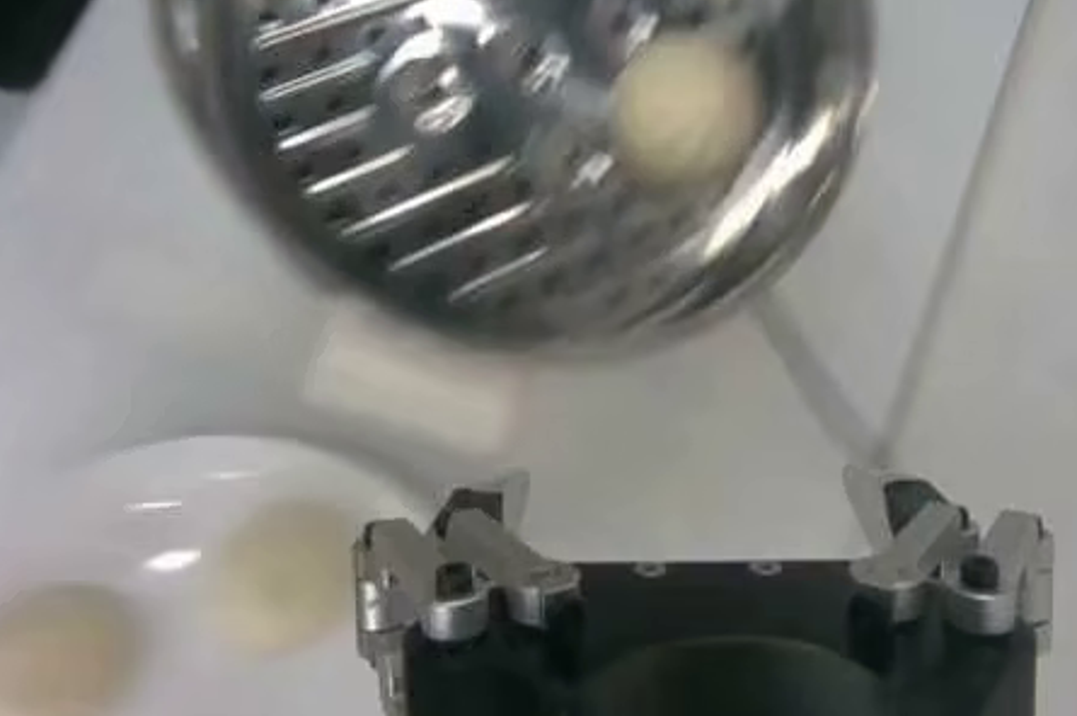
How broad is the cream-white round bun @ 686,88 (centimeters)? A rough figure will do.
Roughly 7 centimeters.

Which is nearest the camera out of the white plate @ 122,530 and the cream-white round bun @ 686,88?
the cream-white round bun

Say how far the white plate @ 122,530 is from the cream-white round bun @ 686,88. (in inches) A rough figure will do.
Somewhere around 15 inches.

